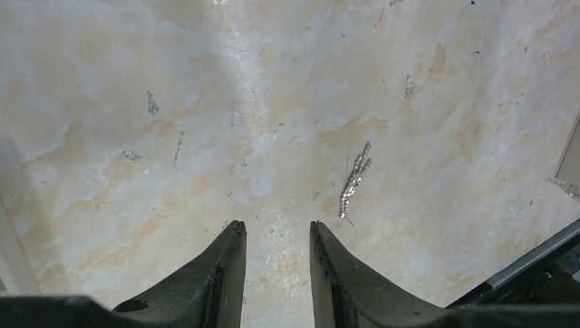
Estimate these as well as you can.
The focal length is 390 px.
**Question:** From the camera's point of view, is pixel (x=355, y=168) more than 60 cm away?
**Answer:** no

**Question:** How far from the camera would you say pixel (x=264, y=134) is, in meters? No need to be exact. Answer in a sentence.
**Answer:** Measured from the camera, pixel (x=264, y=134) is 0.21 m away.

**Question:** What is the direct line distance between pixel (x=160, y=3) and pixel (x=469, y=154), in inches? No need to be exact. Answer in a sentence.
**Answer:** Measured point to point, pixel (x=160, y=3) and pixel (x=469, y=154) are 10 in apart.

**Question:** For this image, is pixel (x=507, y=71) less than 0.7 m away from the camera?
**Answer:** yes

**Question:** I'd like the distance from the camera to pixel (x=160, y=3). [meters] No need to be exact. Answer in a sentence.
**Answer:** The camera is separated from pixel (x=160, y=3) by 0.16 m.

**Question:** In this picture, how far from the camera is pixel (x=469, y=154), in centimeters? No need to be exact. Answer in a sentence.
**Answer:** The depth of pixel (x=469, y=154) is 31 cm.

